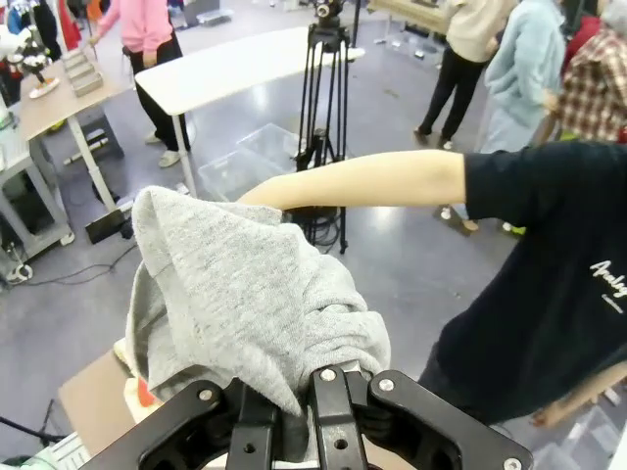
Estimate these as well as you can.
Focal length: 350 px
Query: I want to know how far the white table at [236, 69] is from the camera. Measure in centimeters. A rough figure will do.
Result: Its depth is about 164 centimeters.
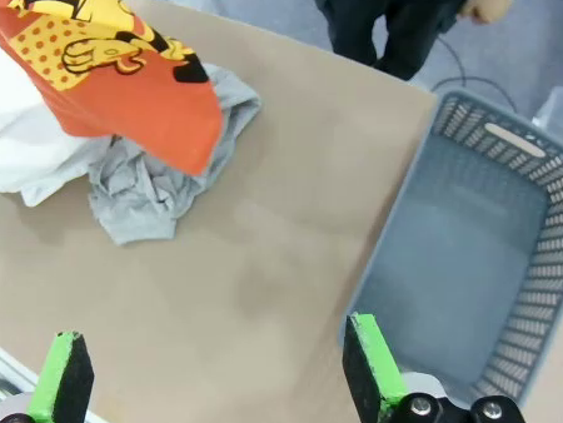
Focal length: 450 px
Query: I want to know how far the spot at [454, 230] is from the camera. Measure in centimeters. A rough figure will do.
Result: Its depth is about 56 centimeters.
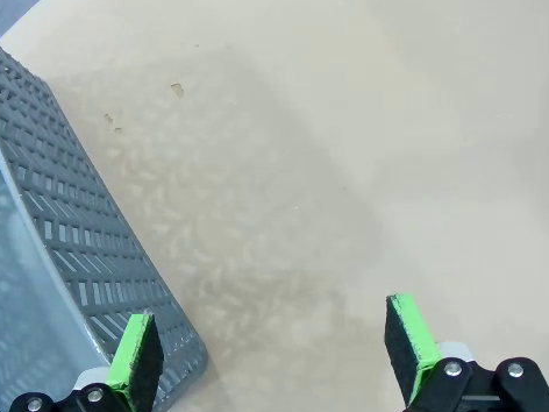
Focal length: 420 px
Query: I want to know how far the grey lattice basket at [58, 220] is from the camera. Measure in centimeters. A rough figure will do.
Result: Its depth is about 19 centimeters.
